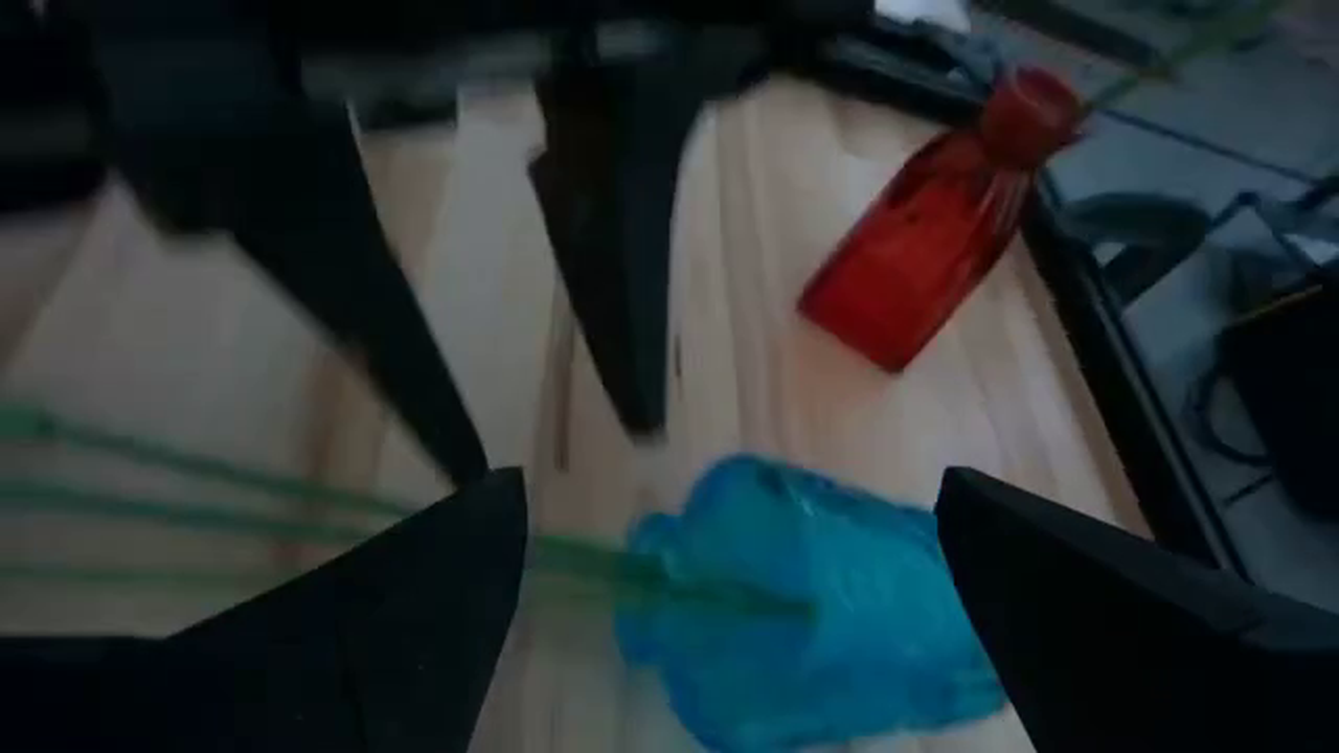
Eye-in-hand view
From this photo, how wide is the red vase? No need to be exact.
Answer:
The red vase: about 44 millimetres.
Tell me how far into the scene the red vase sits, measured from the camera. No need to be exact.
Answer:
Around 240 millimetres.
